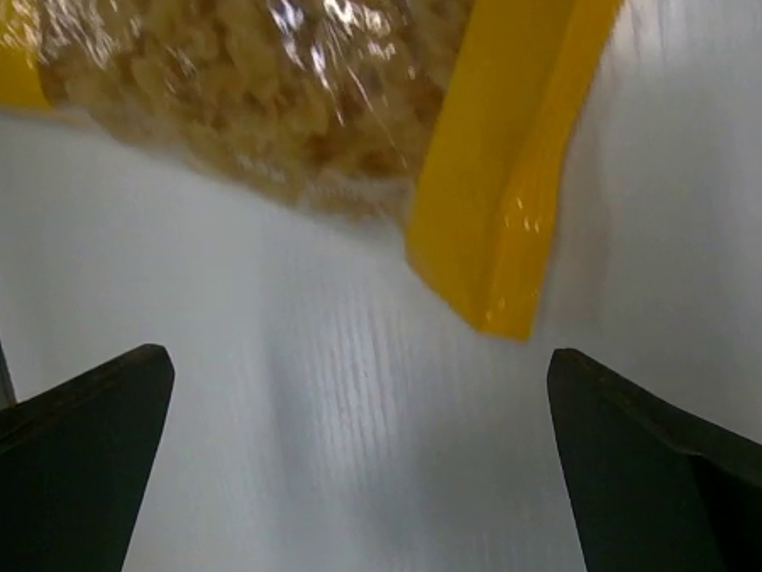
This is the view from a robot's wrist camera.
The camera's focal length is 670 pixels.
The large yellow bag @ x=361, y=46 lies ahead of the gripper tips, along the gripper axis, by 4.7 cm.
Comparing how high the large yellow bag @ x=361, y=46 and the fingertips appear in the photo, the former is higher.
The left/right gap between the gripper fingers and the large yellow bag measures 0.1 cm to the right.
